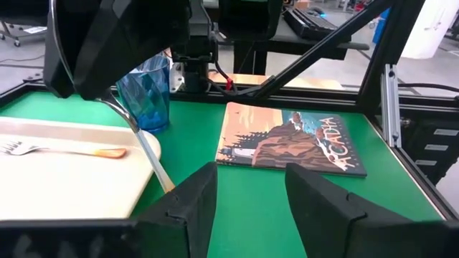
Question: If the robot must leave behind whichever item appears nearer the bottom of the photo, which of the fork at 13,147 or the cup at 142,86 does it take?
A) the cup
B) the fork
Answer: A

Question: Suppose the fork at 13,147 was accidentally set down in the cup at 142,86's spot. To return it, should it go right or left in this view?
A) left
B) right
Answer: A

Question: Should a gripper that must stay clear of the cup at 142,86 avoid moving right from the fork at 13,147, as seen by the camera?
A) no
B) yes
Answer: B

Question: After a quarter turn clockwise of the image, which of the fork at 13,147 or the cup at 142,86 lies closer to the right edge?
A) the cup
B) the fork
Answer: A

